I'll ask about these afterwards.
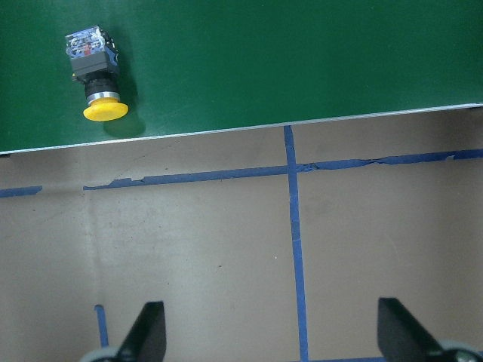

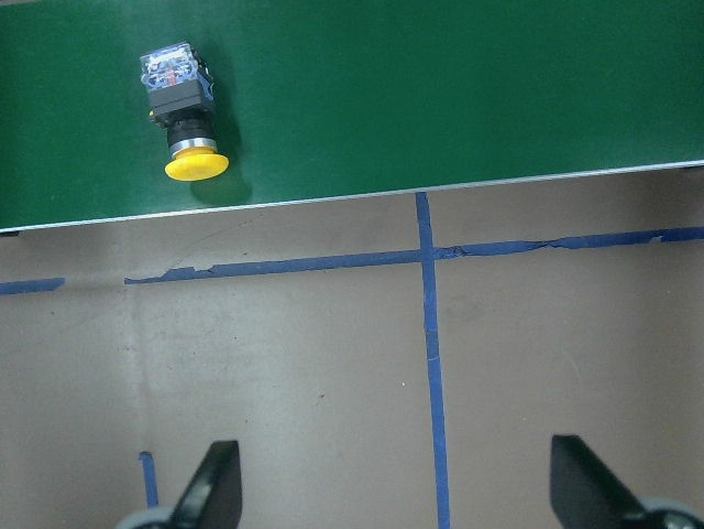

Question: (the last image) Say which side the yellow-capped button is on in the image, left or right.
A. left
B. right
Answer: A

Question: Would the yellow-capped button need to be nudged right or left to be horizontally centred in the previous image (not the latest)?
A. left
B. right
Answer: B

